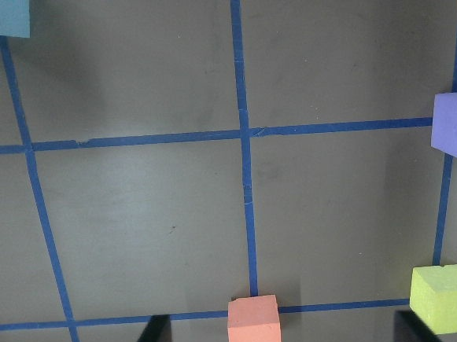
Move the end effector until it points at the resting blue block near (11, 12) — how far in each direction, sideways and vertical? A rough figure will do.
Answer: Translate 24 cm left and 20 cm up.
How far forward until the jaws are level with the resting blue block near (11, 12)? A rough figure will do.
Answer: Something like 20 cm.
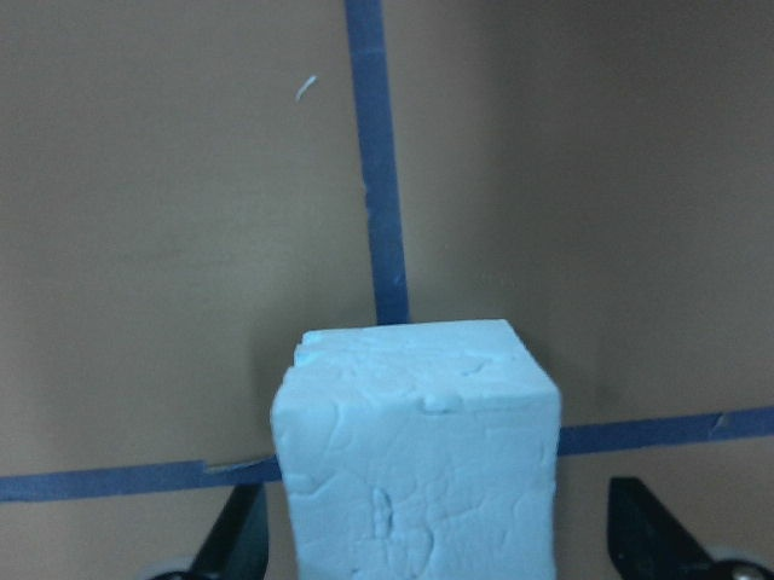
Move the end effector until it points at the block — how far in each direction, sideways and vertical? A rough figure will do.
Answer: Translate 1 cm left and 3 cm up.
